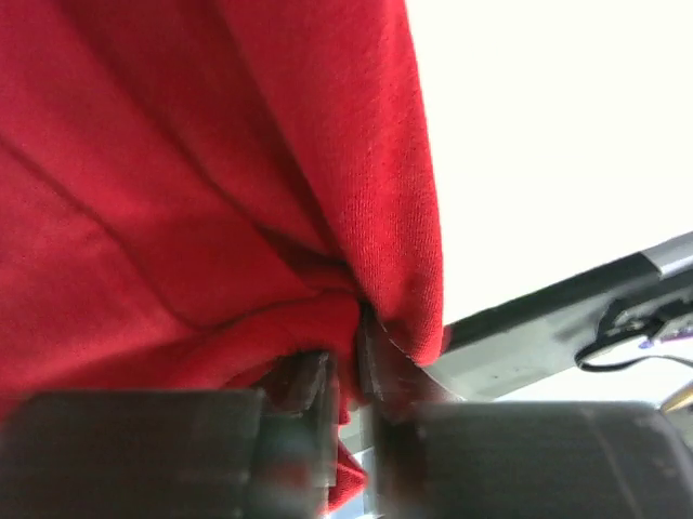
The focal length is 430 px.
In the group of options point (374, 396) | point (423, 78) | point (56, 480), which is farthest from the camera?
point (423, 78)

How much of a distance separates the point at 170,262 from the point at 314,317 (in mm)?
43

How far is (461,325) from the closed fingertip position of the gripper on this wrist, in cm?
8.8

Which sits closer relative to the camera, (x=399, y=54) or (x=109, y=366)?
(x=399, y=54)

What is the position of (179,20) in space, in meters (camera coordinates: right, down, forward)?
(-0.032, -0.045, 0.078)

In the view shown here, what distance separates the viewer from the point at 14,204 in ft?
0.305

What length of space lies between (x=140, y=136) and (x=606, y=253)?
199mm

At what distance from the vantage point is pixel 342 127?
93 millimetres

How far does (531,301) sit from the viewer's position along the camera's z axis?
217 mm

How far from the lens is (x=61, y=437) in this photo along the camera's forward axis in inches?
1.26

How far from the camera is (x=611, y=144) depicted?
0.447ft

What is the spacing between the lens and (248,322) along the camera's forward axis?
126 millimetres

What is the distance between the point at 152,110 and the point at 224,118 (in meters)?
0.015

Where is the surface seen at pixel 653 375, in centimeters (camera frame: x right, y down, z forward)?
(32.4, 12.3, 45.2)

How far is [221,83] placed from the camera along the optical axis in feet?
0.290

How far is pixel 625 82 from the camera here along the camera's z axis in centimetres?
11.7

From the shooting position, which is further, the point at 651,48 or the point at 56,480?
the point at 651,48

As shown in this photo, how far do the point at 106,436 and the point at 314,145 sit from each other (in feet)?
0.249

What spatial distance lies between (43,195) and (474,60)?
4.04 inches

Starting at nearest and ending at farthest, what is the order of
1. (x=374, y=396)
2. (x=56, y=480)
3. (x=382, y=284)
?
1. (x=56, y=480)
2. (x=374, y=396)
3. (x=382, y=284)

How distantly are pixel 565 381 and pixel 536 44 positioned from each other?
31.6 centimetres

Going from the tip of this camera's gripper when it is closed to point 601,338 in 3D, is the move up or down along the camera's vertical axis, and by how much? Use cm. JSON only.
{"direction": "down", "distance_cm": 3.2}

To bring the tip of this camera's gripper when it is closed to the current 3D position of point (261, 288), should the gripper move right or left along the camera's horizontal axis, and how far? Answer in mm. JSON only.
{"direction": "left", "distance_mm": 25}

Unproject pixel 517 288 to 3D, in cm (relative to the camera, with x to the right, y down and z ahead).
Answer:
(7.7, 1.2, 19.8)

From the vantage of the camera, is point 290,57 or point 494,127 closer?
point 290,57

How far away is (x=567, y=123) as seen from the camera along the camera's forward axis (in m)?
0.123

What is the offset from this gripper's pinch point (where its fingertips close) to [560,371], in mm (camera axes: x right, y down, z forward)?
(159, 65, 171)
